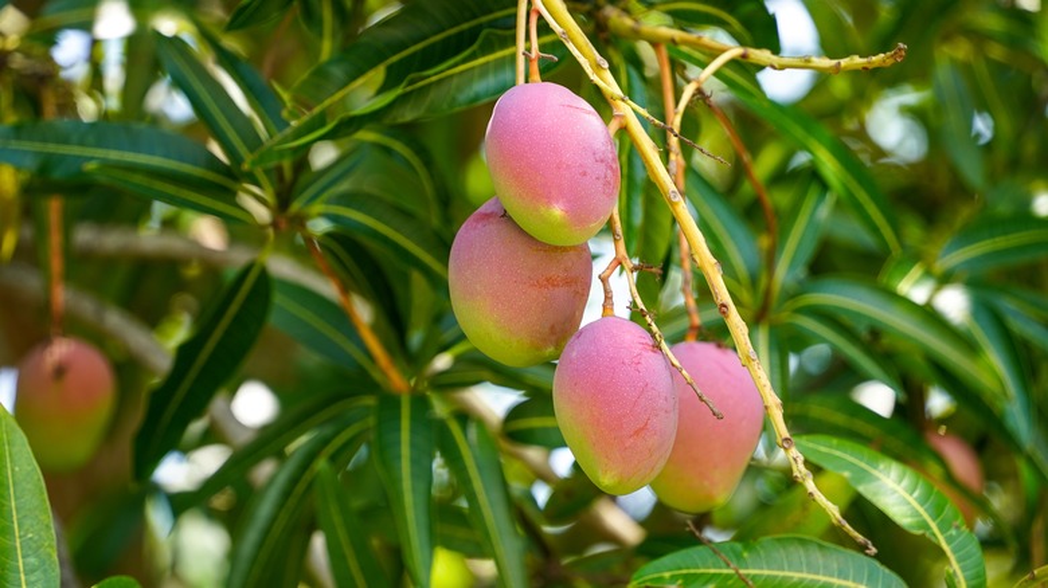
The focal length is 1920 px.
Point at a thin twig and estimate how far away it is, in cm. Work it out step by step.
Pixel: (359, 322)
Opposite edges: (304, 234), (403, 392)
Apparent span = √((403 − 304)² + (392 − 234)²) = 186 px
Physical span ≈ 13.8 cm
Distance = focal length × physical span ÷ apparent span = 1920 × 13.8 ÷ 186 = 142.5 cm
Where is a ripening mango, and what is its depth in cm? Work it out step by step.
Pixel: (616, 404)
Opposite edges: (603, 317), (628, 493)
Apparent span = √((628 − 603)² + (493 − 317)²) = 178 px
Physical span ≈ 9.7 cm
Distance = focal length × physical span ÷ apparent span = 1920 × 9.7 ÷ 178 = 104.6 cm
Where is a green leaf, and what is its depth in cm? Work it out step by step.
Pixel: (204, 365)
Opposite edges: (135, 473), (264, 263)
Apparent span = √((264 − 135)² + (473 − 263)²) = 246 px
Physical span ≈ 18.0 cm
Distance = focal length × physical span ÷ apparent span = 1920 × 18.0 ÷ 246 = 140.5 cm
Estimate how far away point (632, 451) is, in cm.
104.4
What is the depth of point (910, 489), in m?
1.220
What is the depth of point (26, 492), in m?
1.104
